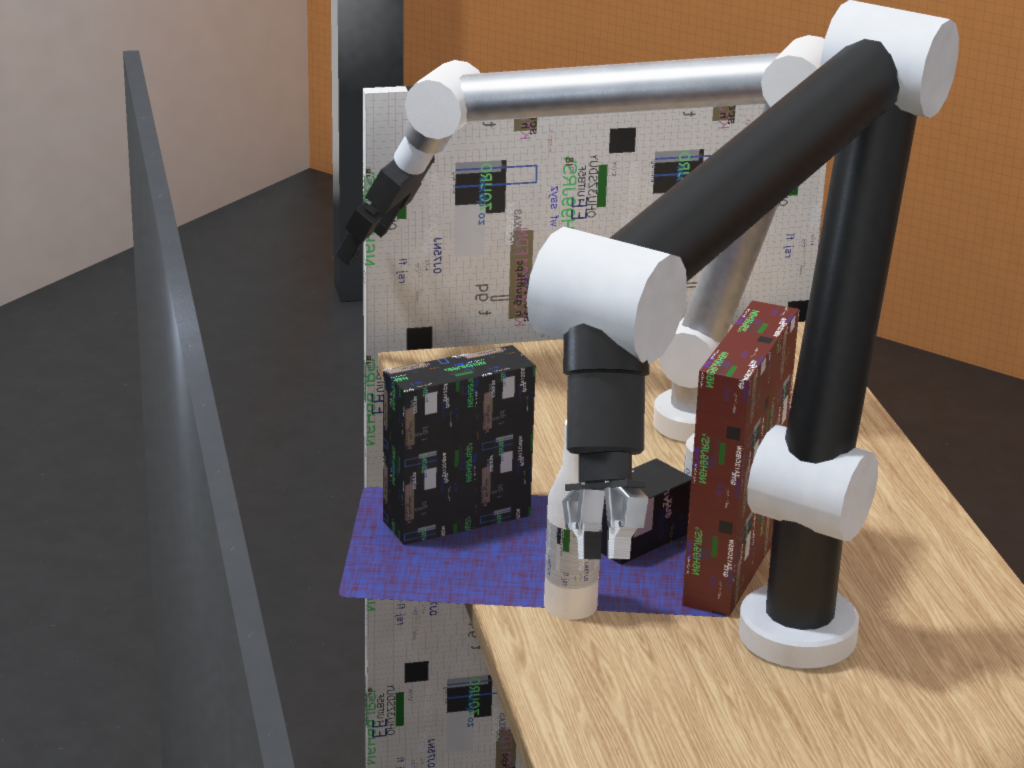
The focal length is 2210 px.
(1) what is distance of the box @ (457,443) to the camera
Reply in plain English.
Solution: The camera is separated from the box @ (457,443) by 2.56 m.
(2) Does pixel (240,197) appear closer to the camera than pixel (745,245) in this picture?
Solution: nope
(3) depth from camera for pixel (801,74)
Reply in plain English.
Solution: Pixel (801,74) appears at a camera distance of 2.57 m.
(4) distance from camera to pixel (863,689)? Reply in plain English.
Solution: Looking through the camera, pixel (863,689) is about 2.35 m away.
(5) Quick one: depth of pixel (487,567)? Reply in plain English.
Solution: The distance from the camera to pixel (487,567) is 2.55 m.
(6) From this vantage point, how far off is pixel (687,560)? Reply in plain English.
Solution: Pixel (687,560) has a depth from the camera of 2.46 m.
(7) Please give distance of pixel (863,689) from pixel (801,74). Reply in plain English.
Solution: Going straight from pixel (863,689) to pixel (801,74) covers 0.72 m.
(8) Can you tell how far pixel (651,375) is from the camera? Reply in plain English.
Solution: Pixel (651,375) appears at a camera distance of 3.00 m.
